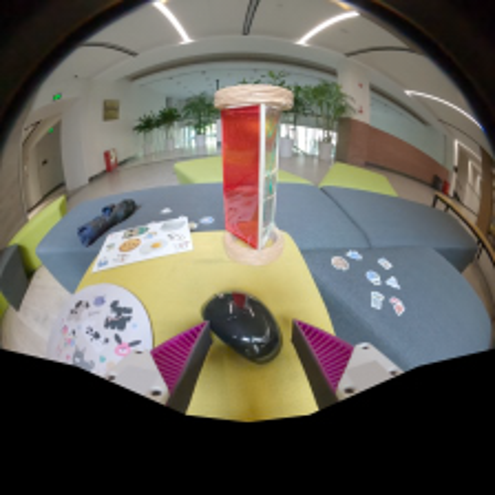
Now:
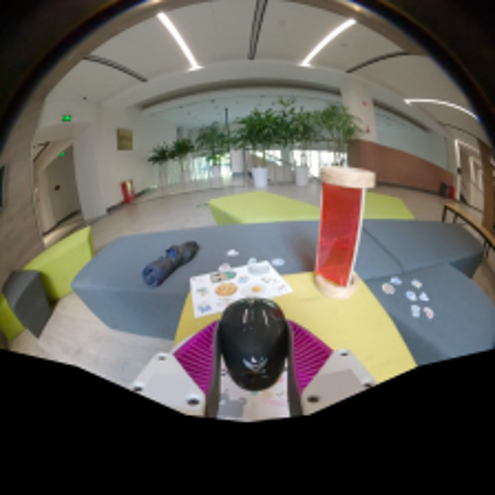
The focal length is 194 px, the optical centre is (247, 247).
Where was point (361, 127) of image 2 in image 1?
[353, 106]
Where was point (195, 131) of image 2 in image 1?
[183, 101]
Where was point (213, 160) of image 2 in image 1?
[198, 128]
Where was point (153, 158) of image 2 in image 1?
[138, 127]
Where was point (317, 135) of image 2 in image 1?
[305, 109]
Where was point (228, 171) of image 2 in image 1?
[213, 140]
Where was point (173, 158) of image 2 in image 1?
[158, 126]
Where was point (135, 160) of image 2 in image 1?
[120, 129]
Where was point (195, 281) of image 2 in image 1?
[111, 237]
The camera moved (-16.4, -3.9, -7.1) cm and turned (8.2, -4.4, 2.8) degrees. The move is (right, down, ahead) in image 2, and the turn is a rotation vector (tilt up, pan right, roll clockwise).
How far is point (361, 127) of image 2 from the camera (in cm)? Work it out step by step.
In image 1: (353, 106)
Lens distortion: too large to triangulate
Estimated depth: about 329.5 cm
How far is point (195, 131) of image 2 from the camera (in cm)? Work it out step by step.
In image 1: (183, 101)
Lens distortion: too large to triangulate
Estimated depth: about 573.3 cm
